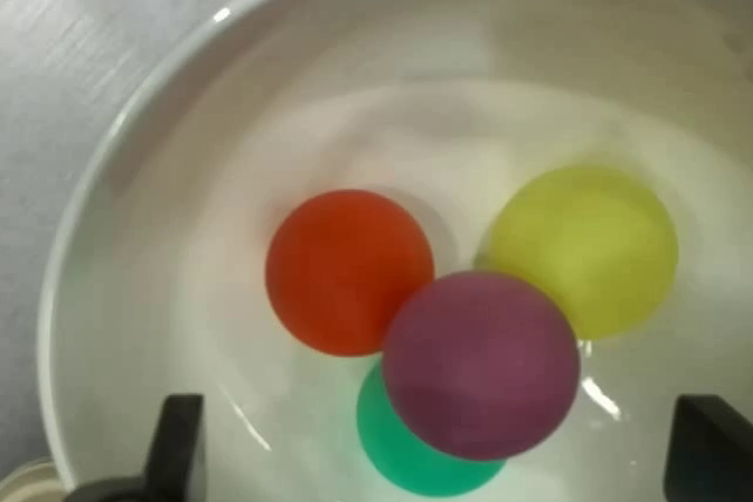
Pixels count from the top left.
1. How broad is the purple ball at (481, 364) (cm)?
Looks like 4 cm.
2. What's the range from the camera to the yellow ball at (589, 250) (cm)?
Somewhere near 19 cm.
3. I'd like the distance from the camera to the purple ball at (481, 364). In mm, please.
181 mm.
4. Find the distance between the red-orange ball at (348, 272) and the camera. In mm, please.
Maybe 201 mm.
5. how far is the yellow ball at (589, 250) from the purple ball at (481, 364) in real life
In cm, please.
roughly 4 cm
